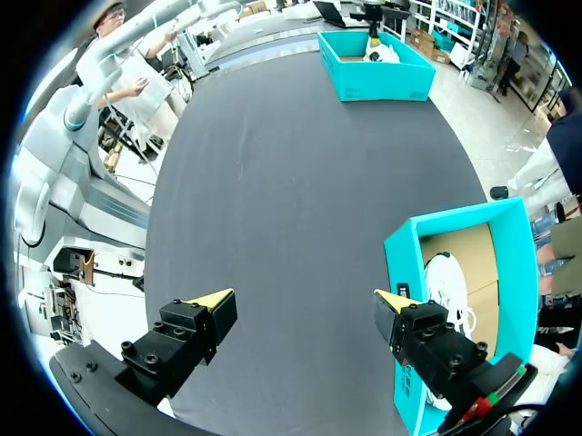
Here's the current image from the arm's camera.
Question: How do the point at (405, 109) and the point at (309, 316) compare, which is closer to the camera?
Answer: the point at (309, 316)

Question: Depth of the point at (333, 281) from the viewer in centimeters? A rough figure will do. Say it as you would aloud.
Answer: thirty-four centimetres

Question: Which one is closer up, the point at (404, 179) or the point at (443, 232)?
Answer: the point at (443, 232)

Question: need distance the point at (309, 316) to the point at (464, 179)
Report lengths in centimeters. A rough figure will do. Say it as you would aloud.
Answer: forty-nine centimetres

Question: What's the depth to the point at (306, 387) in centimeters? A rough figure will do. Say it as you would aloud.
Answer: twenty-eight centimetres

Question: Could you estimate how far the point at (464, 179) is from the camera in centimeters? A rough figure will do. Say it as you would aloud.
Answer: thirty-five centimetres

